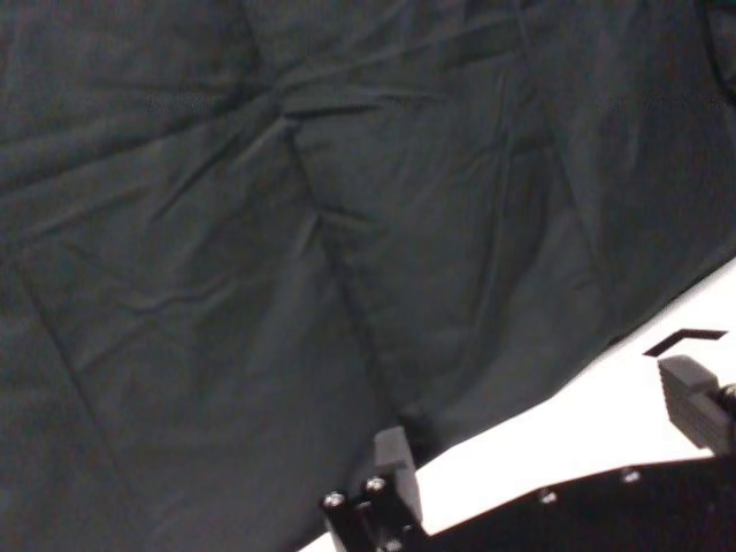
pixel 202,225 distance from lens: 38.6 centimeters
pixel 15,330 distance from lens: 33.9 centimeters
pixel 166,163 distance from lens: 37.1 centimeters
pixel 171,465 distance from lens: 39.0 centimeters
pixel 459,322 distance from lens: 47.5 centimeters
pixel 633,330 distance from lens: 55.7 centimeters
Euclidean distance pixel 633,330 to pixel 314,189: 29.1 centimeters
